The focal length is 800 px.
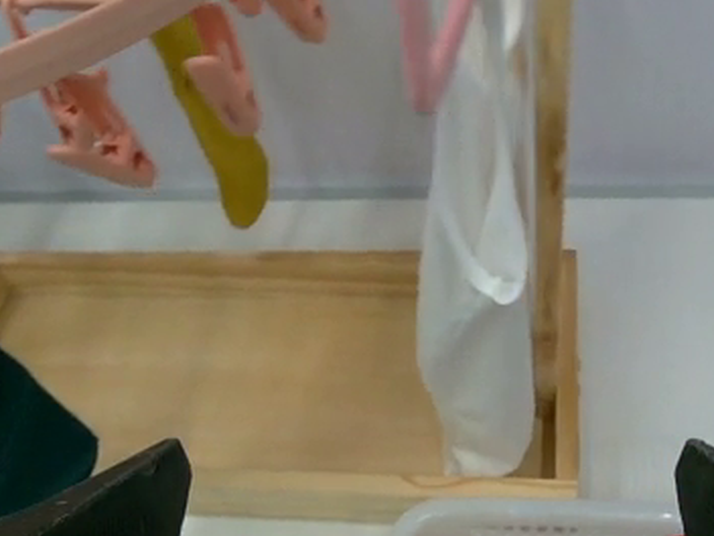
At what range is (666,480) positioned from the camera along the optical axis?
0.568m

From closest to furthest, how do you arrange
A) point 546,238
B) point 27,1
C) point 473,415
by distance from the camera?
1. point 27,1
2. point 546,238
3. point 473,415

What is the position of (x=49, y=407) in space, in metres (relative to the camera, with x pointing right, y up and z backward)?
(-0.196, -0.090, -0.527)

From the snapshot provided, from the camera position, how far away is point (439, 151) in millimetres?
328

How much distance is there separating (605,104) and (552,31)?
407 mm

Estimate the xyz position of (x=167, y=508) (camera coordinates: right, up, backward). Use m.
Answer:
(-0.033, -0.042, -0.140)

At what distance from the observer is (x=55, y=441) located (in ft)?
1.739

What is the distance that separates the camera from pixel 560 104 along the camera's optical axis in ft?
1.307

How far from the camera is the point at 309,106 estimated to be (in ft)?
2.635

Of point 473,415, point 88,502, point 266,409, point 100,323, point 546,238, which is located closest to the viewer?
point 88,502

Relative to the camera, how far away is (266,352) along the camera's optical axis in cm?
72.0

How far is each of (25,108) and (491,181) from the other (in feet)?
2.237

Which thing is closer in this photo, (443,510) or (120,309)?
(443,510)

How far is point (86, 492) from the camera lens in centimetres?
11.8

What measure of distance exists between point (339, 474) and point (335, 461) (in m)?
0.061

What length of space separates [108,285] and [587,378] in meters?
0.459

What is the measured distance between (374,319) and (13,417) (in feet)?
1.051

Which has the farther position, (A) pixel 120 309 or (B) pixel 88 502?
(A) pixel 120 309

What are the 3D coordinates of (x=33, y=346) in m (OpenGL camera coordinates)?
(-0.300, -0.075, -0.775)

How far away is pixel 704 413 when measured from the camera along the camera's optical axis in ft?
1.971

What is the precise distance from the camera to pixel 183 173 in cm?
90.1

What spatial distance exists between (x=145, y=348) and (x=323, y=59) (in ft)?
1.021

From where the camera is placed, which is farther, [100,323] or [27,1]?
[100,323]
